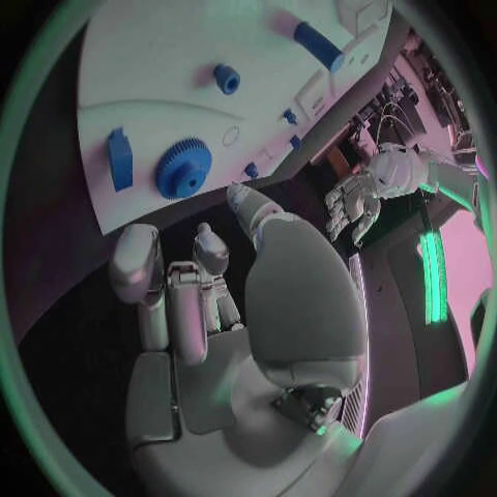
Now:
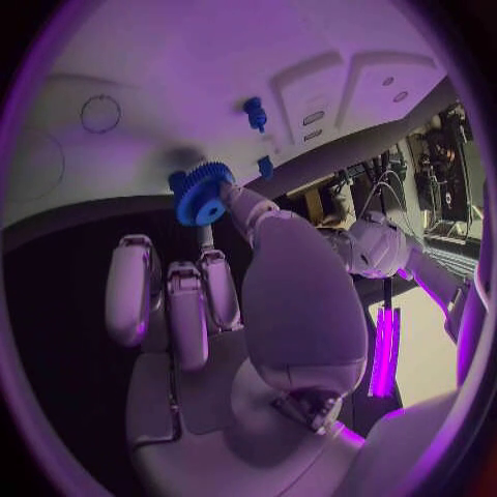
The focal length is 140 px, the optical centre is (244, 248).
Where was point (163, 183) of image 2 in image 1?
[241, 173]
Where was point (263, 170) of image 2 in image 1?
[294, 144]
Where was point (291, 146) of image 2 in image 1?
[309, 122]
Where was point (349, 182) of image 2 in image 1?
[365, 125]
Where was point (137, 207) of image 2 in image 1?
[217, 199]
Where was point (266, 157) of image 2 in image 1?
[295, 136]
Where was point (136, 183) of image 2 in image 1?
[228, 175]
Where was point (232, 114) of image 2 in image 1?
[278, 121]
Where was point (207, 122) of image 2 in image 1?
[268, 129]
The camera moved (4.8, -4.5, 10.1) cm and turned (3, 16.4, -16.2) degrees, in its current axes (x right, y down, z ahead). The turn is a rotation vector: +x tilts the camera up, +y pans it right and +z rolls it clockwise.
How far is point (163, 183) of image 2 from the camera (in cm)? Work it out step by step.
In image 1: (241, 173)
Lens distortion: too large to triangulate
Depth ~ 13.8 cm
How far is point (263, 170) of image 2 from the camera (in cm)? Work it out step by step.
In image 1: (294, 144)
Lens distortion: too large to triangulate
Depth ~ 19.3 cm
